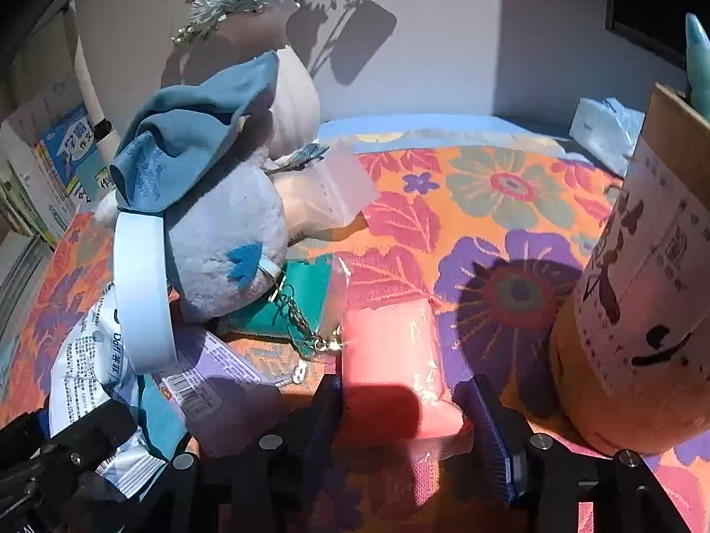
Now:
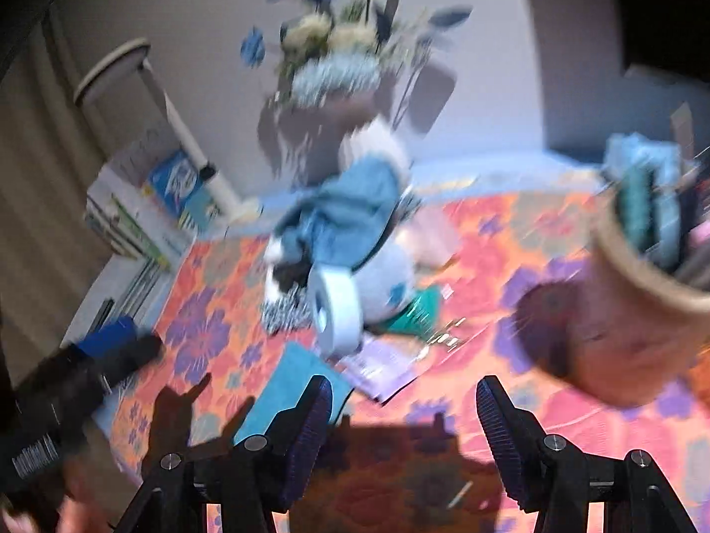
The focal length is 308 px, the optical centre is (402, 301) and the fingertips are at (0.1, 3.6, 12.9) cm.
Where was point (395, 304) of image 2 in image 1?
[244, 282]
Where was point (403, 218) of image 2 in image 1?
[299, 167]
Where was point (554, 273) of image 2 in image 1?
[514, 252]
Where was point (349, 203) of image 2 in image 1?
[190, 112]
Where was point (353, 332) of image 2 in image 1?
[153, 335]
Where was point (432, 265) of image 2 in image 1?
[329, 226]
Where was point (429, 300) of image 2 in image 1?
[312, 281]
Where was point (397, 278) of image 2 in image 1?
[244, 236]
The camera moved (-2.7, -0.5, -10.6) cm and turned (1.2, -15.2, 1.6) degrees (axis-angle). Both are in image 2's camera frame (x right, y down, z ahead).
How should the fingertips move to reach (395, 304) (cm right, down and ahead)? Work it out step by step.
Match in image 1: (244, 282)
Lens distortion: too large to triangulate
Depth ≈ 22.7 cm
Right of the camera = (x - centre x) · depth / focal length = (395 - 402) · 22.7 / 308 = -0.5 cm
Down from the camera = (y - centre y) · depth / focal length = (304 - 301) · 22.7 / 308 = 0.2 cm
Offset = (right, down, depth) - fingertips = (-0.5, 0.2, 22.7) - (0.1, 3.6, 12.9) = (-0.6, -3.4, 9.8) cm
Is that point where the fingertips would close? no
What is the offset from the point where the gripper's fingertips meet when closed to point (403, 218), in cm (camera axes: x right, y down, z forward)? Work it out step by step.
Match in image 1: (299, 167)
Lens distortion: too large to triangulate
Depth ≈ 34.7 cm
Right of the camera ≈ 0.2 cm
Down from the camera ≈ -9.6 cm
Offset = (right, down, depth) - fingertips = (0.2, -9.6, 34.7) - (0.1, 3.6, 12.9) = (0.1, -13.2, 21.8) cm
Is that point where the fingertips would close? no
